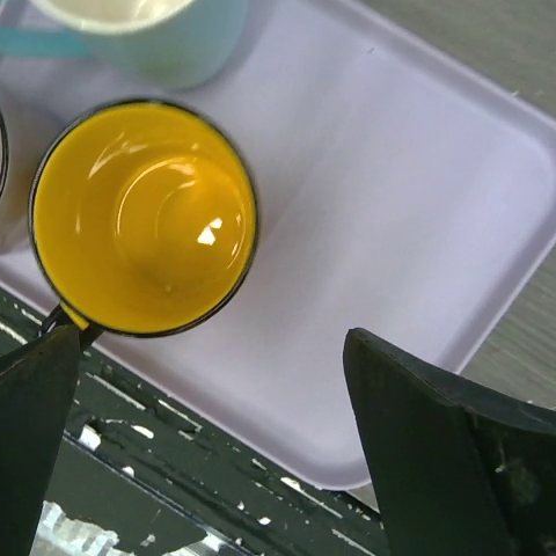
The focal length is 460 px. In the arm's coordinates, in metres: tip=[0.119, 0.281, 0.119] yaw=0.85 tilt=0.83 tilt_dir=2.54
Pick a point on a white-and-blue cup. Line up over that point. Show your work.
White-and-blue cup: at (172, 43)
Spot straight below the gripper: (237, 305)
Offset right in the image ≈ -0.017 m
Offset up in the image ≈ 0.104 m
Image right, in the arm's axes = (cos(yaw), sin(yaw)) = (cos(0.85), sin(0.85)) = (0.660, 0.751)
Image up, in the arm's axes = (-sin(yaw), cos(yaw)) = (-0.751, 0.660)
Move = offset right × image right + offset up × image up = -0.017 × (0.660, 0.751) + 0.104 × (-0.751, 0.660) = (-0.089, 0.056) m
Target = tip + move = (0.119, 0.281) + (-0.089, 0.056) = (0.030, 0.337) m
Length of the move = √((-0.089)² + 0.056²) = 0.105 m
Lined up to begin with (within 0.02 m)? 0.105 ≥ 0.02, so no
